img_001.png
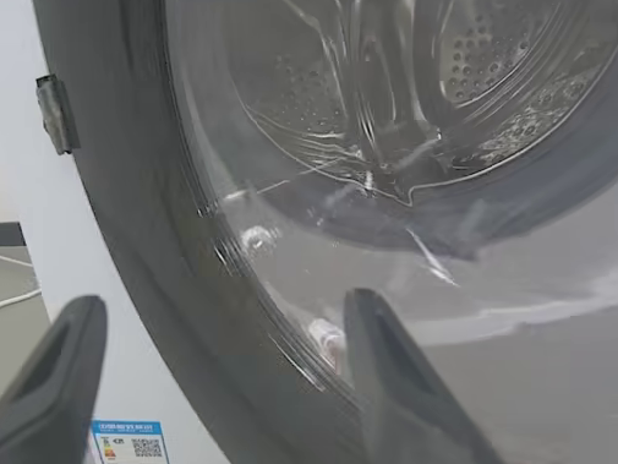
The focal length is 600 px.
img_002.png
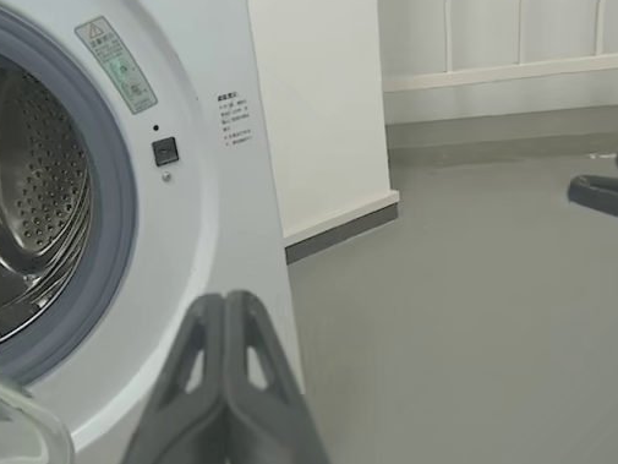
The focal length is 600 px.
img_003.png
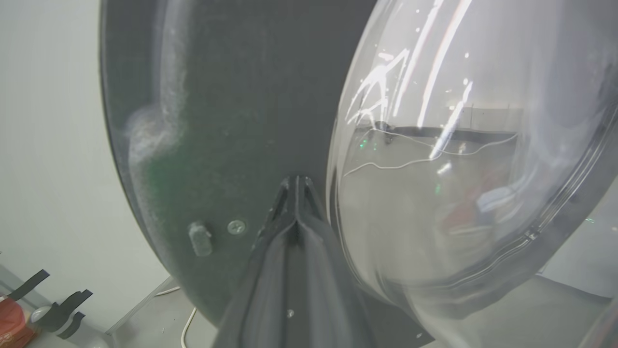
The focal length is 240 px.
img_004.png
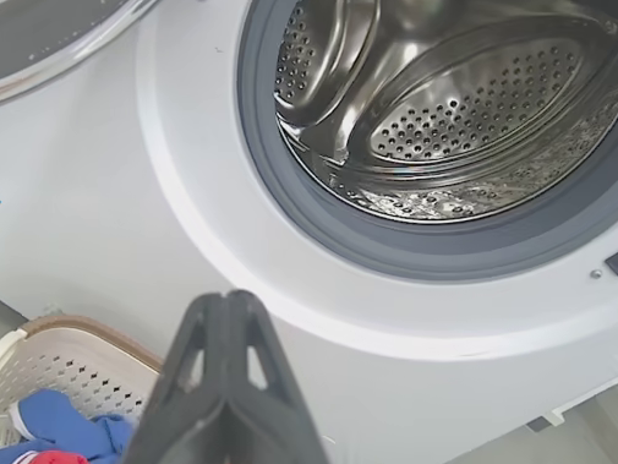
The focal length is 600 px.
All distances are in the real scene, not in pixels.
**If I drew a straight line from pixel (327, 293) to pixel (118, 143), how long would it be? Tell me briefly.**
About 235 mm.

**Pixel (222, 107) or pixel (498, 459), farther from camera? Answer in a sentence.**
Pixel (498, 459) is further.

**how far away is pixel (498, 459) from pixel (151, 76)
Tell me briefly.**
Best guess: 1066 mm.

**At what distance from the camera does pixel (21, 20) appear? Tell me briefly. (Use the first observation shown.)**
Roughly 347 mm.

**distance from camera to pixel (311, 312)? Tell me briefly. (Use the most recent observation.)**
582 mm.

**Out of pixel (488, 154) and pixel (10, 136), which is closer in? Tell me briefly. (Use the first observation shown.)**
Going with pixel (10, 136).

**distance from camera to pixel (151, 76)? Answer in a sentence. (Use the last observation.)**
Pixel (151, 76) sits about 477 mm away.

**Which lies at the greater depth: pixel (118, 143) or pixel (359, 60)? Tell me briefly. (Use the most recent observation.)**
Pixel (359, 60), by depth.

